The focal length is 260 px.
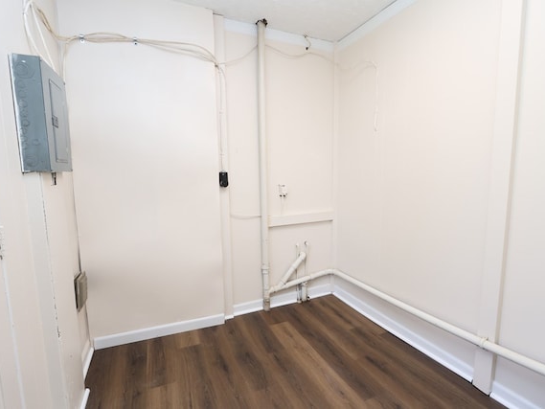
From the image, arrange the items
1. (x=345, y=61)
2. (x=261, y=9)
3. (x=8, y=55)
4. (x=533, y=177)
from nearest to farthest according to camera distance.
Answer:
(x=8, y=55)
(x=533, y=177)
(x=261, y=9)
(x=345, y=61)

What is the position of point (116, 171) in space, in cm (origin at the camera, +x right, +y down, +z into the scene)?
(-116, -24, 193)

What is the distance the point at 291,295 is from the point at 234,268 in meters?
0.71

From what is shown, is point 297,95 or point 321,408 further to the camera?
point 297,95

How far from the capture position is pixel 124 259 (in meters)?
2.01

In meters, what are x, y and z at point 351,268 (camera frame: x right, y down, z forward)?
(0.79, 0.65, 2.62)

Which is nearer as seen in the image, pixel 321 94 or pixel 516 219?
pixel 516 219

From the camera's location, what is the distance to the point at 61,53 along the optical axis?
1750 millimetres

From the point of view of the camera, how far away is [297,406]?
1.49 meters

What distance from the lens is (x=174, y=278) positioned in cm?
215

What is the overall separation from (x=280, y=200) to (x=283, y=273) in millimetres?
752

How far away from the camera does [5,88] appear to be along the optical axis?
1002 millimetres

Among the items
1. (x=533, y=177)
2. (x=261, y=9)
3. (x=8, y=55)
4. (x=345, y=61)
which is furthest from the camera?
(x=345, y=61)

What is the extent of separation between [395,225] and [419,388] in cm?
109

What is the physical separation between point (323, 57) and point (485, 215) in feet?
6.62

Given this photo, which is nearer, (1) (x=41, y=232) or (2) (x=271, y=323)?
(1) (x=41, y=232)

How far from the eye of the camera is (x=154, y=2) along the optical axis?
6.30 feet

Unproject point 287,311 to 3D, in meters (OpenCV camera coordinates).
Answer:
(0.15, 1.04, 2.52)

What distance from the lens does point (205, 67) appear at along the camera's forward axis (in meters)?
2.10

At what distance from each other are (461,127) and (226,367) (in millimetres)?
2196

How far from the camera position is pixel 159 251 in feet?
6.87

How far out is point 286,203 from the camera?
259cm

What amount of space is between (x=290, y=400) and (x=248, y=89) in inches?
93.0
